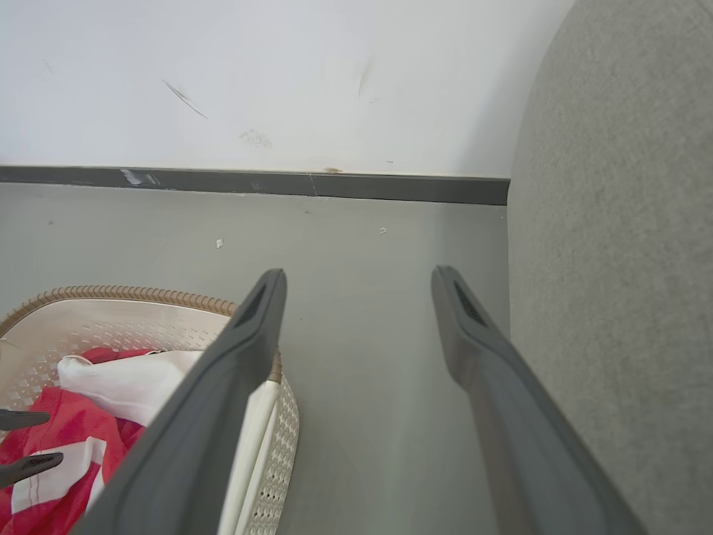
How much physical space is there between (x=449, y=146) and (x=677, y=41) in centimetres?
31.6

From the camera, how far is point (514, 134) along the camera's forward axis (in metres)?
0.41

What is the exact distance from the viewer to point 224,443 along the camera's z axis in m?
0.07

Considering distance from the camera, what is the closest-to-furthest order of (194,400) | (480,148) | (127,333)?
(194,400), (127,333), (480,148)

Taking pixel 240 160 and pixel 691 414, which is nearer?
pixel 691 414

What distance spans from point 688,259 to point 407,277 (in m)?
0.36

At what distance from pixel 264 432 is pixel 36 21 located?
1.837 ft

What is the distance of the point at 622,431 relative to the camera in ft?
0.36

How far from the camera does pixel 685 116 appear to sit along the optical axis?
0.12 metres

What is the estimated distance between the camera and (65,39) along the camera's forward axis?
1.397ft

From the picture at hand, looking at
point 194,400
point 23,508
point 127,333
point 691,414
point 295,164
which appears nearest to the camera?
point 194,400

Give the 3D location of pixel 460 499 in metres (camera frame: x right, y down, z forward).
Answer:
(0.091, 0.202, 0.321)

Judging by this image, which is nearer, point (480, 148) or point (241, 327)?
point (241, 327)

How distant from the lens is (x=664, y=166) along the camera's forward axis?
0.12 meters

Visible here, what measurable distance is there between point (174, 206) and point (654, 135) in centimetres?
62.6

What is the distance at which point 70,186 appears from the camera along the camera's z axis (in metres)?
0.68

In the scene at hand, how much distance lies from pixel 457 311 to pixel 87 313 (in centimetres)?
37.4

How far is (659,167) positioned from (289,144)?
43.8 centimetres

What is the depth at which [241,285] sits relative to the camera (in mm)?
485

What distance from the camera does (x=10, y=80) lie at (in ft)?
1.65

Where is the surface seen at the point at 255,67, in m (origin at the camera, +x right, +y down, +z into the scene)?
(-0.113, -0.226, 0.409)

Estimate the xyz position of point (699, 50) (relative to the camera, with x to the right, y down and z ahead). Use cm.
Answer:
(11.5, -7.2, 12.1)

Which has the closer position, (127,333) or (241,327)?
(241,327)
